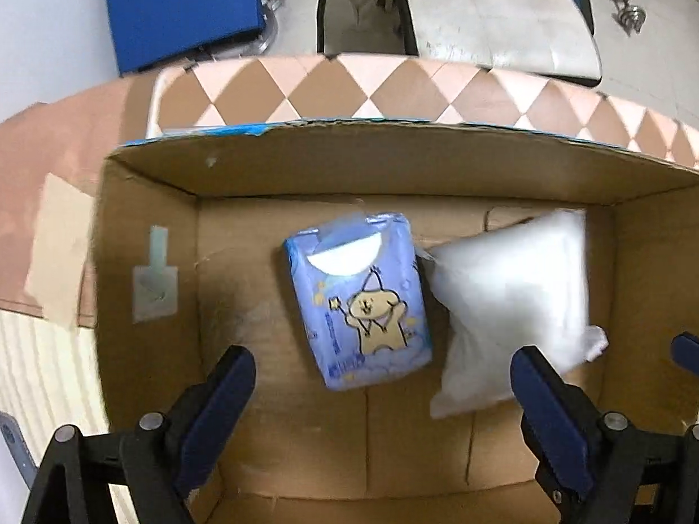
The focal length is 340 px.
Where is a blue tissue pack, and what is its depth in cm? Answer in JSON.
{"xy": [355, 276], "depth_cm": 20.2}
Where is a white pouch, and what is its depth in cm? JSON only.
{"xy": [512, 286], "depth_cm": 19.4}
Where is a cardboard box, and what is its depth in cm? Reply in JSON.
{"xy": [405, 503], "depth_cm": 22.7}
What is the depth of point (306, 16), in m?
0.562
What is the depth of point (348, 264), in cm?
20.2
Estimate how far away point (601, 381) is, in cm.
24.3
